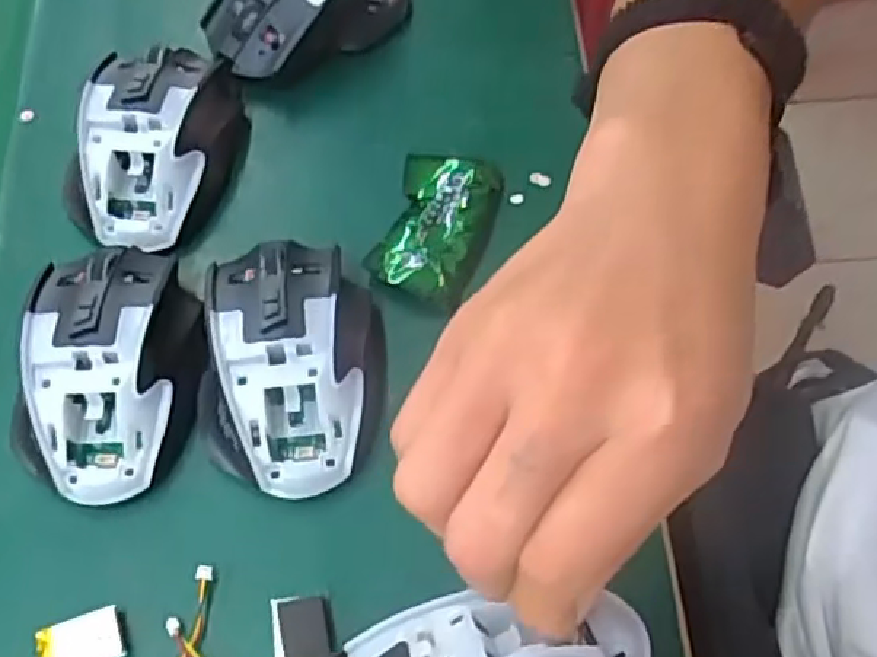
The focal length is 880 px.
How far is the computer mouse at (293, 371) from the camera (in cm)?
37.3
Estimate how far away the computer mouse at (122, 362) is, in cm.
37.5
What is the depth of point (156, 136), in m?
0.406
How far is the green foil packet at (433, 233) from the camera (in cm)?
42.0
